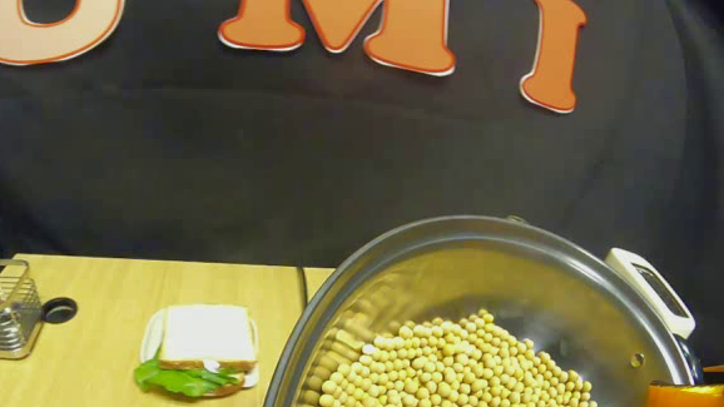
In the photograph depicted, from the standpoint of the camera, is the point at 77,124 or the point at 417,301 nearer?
the point at 417,301

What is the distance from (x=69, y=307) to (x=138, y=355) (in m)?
0.14

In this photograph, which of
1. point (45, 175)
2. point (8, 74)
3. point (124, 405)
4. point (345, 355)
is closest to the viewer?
point (345, 355)

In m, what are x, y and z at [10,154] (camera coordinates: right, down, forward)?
(-0.568, -0.130, 0.474)

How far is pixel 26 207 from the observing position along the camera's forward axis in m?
0.54

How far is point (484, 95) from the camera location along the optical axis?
0.65m

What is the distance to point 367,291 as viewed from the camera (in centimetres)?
17.6

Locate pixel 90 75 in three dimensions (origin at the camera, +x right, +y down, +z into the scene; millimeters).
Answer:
(-370, -240, 465)

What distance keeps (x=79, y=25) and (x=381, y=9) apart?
435 millimetres

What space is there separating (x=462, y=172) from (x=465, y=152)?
43 millimetres

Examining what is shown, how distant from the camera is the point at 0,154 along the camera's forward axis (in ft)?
1.53

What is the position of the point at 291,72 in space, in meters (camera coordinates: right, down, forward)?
(-0.088, -0.223, 0.561)

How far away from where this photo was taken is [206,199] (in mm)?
629

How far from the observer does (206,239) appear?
669 mm

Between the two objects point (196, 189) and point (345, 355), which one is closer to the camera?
point (345, 355)

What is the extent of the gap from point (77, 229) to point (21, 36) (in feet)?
1.40

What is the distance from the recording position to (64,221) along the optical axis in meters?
0.58

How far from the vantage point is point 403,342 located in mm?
201

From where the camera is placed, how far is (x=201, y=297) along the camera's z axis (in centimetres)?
49.9

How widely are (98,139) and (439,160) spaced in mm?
571

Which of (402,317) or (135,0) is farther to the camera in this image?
(135,0)

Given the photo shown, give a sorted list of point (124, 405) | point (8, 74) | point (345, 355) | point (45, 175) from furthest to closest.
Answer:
point (45, 175), point (8, 74), point (124, 405), point (345, 355)

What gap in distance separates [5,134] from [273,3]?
19.50 inches
